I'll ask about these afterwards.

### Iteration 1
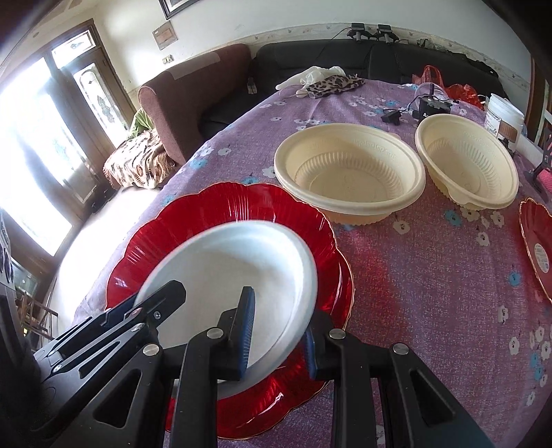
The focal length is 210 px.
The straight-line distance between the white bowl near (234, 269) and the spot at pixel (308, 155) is 15 cm.

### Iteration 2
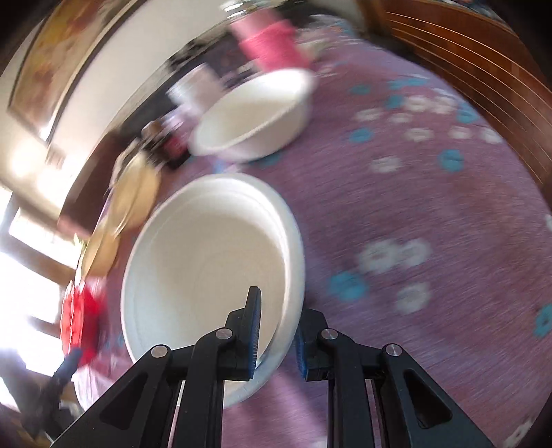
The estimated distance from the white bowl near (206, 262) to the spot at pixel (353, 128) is 19 cm.
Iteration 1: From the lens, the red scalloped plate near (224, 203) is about 19 cm away.
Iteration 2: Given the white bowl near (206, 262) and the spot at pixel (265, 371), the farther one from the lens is the white bowl near (206, 262).
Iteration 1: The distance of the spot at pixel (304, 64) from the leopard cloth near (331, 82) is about 100 cm.
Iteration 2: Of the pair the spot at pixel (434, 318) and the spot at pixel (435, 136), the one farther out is the spot at pixel (435, 136).
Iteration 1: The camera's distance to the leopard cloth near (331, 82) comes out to 38 cm.
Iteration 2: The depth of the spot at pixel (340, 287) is 13 cm.
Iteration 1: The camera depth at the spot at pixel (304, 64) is 103 cm.
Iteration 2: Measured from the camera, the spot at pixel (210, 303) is 16 cm away.
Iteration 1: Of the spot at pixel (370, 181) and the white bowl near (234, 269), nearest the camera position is the white bowl near (234, 269).
